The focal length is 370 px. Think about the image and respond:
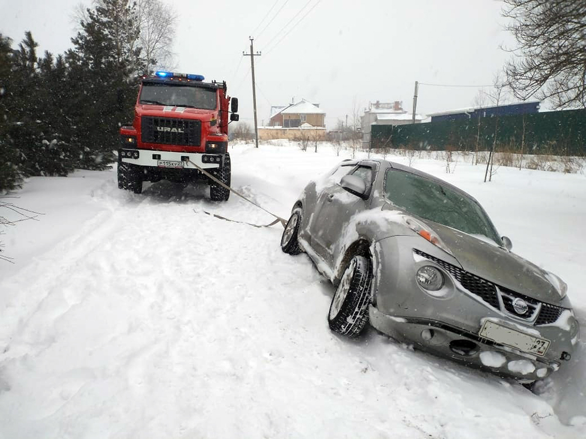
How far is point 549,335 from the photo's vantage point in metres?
2.41

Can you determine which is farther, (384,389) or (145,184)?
(145,184)

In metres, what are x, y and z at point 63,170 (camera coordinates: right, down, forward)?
(-5.86, -1.25, 9.38)

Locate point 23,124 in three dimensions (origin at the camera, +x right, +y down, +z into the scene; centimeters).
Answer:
(-567, -199, 771)

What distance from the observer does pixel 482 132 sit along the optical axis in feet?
75.0

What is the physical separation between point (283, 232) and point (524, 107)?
42.5m

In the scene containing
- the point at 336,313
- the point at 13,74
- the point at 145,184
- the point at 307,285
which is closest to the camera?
the point at 336,313

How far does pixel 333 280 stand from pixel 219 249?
83.7 inches

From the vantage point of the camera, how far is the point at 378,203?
3311 mm

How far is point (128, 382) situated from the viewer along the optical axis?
229cm

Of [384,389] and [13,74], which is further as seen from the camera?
[13,74]

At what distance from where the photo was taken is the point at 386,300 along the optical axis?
2520 mm

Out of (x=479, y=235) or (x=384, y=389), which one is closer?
(x=384, y=389)

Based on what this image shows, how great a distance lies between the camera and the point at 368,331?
3.10 meters

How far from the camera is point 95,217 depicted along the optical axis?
6027 mm

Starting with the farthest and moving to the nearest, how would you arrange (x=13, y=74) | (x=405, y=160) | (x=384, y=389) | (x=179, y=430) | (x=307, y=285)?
(x=405, y=160) → (x=13, y=74) → (x=307, y=285) → (x=384, y=389) → (x=179, y=430)

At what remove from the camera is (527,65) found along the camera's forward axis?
815 cm

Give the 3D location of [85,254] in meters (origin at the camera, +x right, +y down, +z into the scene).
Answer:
(-2.45, 0.41, 4.34)

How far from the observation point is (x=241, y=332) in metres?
2.99

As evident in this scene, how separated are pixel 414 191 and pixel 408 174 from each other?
0.32 metres

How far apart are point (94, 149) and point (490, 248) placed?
36.3 ft

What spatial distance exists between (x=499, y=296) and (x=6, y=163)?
26.1 feet

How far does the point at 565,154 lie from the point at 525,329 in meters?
17.1
